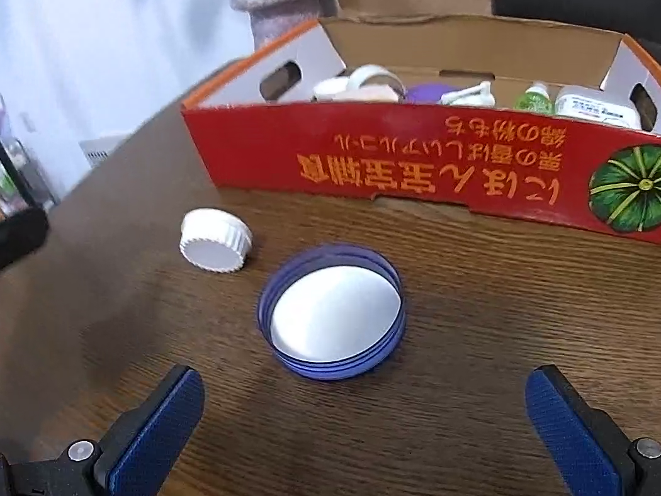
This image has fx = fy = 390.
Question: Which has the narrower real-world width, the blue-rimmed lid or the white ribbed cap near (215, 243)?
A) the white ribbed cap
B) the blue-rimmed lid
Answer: A)

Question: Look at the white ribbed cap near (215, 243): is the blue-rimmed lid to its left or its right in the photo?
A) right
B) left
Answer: A)

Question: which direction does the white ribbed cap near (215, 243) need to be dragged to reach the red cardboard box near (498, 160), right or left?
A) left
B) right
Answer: B)

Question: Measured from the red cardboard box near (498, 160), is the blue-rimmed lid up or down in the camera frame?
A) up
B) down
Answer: B)

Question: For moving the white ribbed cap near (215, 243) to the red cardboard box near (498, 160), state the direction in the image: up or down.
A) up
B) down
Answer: A)

